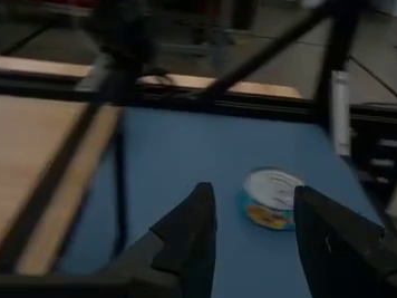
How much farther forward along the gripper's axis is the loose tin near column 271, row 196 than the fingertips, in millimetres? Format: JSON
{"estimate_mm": 278}
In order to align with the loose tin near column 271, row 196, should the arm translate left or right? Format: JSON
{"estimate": "right"}
